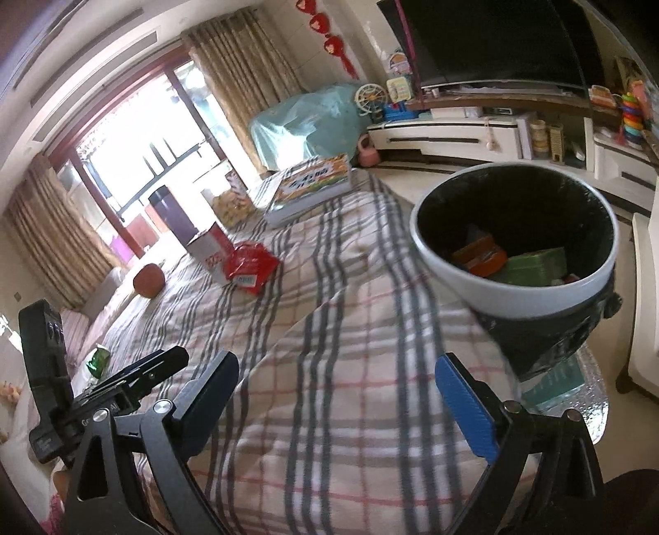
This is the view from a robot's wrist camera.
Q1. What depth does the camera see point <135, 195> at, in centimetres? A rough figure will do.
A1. The z-distance from the camera to point <135, 195> is 282 centimetres.

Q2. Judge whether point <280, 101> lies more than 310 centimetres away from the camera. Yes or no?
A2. no

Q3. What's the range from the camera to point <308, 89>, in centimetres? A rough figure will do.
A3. From the viewpoint of this photo, point <308, 89> is 226 centimetres away.

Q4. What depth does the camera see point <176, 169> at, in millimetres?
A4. Relative to the camera, point <176, 169> sits at a depth of 3087 millimetres.

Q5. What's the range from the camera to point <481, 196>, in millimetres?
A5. The depth of point <481, 196> is 250 millimetres.

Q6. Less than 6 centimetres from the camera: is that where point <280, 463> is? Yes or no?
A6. no

